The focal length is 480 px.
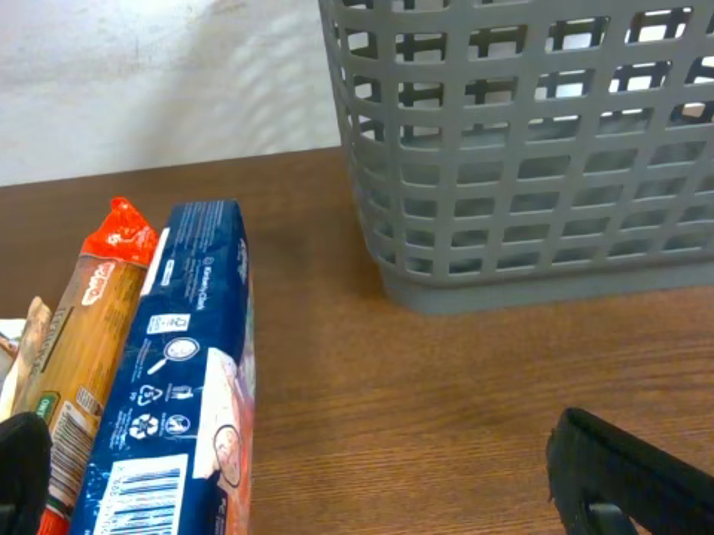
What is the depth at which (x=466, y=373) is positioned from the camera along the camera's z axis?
1.018 feet

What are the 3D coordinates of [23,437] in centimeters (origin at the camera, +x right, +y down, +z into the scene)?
(-5.6, 2.9, 7.6)

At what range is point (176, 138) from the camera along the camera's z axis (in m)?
0.576

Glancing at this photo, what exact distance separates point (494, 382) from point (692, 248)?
159mm

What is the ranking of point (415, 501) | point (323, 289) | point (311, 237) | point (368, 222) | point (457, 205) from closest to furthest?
point (415, 501)
point (457, 205)
point (368, 222)
point (323, 289)
point (311, 237)

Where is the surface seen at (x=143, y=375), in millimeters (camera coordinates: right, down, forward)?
(-103, 52, 224)

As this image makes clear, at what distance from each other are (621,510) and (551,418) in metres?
0.220

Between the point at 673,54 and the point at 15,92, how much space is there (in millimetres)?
614

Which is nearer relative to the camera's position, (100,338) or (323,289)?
(100,338)

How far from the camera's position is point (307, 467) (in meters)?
0.262

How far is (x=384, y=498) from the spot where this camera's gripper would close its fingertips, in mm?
176

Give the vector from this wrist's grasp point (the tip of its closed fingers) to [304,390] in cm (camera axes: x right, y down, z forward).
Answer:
(-2.5, 4.4, 20.9)

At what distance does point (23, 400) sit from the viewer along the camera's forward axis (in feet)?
0.754

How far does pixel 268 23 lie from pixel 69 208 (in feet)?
0.997

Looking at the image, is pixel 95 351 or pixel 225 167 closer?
pixel 95 351

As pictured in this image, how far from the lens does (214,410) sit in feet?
0.700

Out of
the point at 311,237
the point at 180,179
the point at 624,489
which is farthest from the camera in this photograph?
the point at 180,179

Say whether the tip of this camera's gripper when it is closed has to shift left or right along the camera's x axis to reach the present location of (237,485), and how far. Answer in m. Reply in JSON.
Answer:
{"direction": "left", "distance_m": 0.045}

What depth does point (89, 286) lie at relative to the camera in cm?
29.8

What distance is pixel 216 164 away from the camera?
1.934 feet

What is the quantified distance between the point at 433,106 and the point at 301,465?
20.4cm

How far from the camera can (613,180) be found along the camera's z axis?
0.281 m

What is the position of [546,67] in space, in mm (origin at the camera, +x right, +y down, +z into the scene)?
(87, -92, 229)

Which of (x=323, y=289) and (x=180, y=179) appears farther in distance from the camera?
(x=180, y=179)

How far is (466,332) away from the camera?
0.339m

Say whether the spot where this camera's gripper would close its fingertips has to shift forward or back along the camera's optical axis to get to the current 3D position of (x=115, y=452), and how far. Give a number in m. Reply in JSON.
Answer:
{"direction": "forward", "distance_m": 0.096}

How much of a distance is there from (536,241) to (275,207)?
0.890ft
